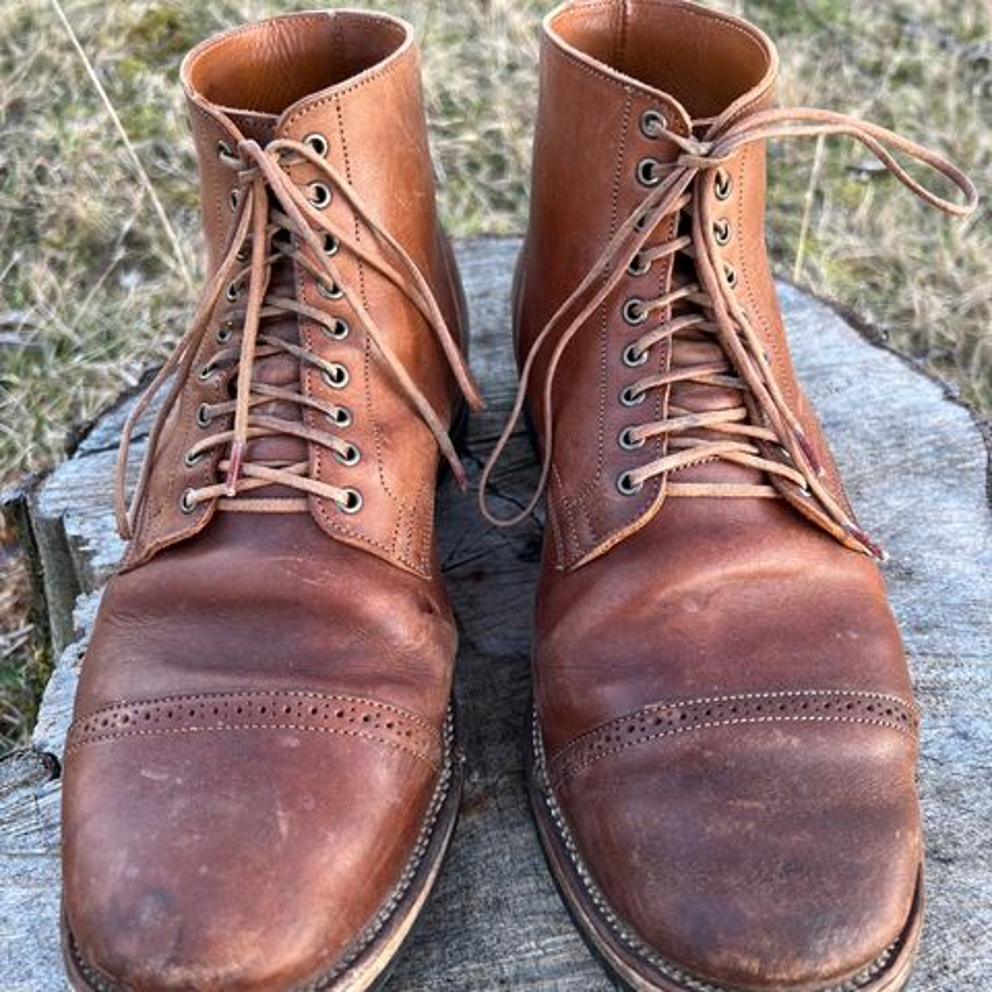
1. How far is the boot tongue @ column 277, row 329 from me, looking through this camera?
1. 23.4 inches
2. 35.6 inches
1
